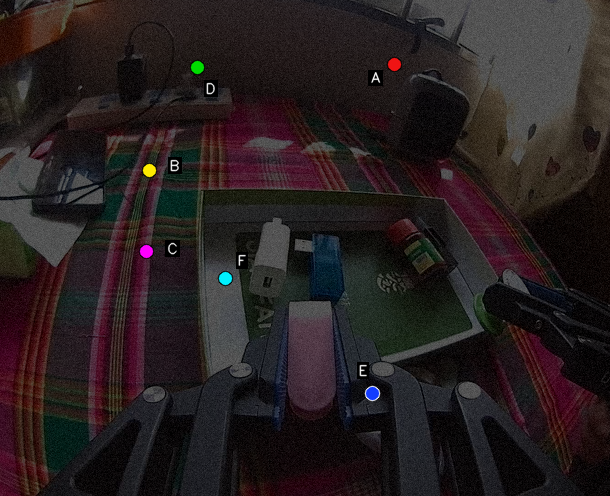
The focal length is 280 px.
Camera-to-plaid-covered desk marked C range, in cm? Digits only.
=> 19.4
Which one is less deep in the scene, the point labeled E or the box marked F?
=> point labeled E
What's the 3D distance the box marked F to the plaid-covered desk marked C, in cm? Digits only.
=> 6.8
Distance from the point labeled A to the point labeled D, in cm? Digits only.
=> 39.7
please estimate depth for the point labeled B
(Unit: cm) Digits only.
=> 25.9
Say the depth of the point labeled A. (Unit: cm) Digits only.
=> 48.2
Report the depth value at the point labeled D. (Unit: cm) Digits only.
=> 42.5
